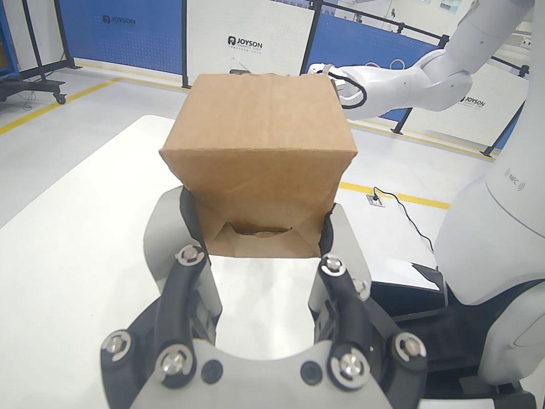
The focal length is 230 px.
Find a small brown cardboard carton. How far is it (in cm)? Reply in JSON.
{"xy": [263, 149], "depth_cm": 8.6}
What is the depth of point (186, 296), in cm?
7.4
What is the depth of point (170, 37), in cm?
266.1
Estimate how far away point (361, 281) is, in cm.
8.5
